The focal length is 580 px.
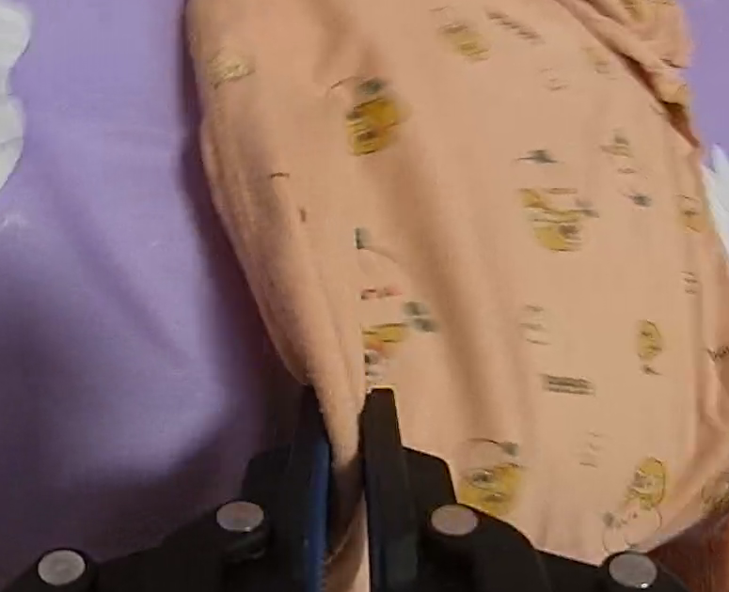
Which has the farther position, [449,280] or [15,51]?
[449,280]

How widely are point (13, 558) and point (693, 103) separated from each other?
1.575 feet

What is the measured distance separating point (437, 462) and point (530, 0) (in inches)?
9.87

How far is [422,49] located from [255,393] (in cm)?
13.4

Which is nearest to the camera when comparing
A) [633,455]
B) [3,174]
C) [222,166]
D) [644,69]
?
[3,174]

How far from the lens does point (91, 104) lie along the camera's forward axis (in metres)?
0.13

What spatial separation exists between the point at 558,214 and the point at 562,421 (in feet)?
0.25

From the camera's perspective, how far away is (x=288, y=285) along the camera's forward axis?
124mm

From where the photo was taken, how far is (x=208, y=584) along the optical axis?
2.56 inches

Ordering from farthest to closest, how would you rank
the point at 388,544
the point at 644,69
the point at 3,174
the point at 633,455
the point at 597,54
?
the point at 644,69
the point at 597,54
the point at 633,455
the point at 3,174
the point at 388,544

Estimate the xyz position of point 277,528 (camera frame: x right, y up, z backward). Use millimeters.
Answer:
(-13, -34, -80)

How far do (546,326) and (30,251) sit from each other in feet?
0.51

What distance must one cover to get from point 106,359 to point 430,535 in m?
0.08

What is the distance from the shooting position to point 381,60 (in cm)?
17.6

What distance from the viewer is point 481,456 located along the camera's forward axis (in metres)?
0.16

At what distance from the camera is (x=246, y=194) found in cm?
13.0

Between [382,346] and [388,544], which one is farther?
[382,346]

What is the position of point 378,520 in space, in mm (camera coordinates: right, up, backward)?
(2, -34, -83)

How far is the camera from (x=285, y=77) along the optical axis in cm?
15.4

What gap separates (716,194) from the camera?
0.35 m

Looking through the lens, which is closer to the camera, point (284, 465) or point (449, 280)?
point (284, 465)

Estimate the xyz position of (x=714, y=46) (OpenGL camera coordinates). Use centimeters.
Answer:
(36.8, 25.4, -48.2)

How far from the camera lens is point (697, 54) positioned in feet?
1.42
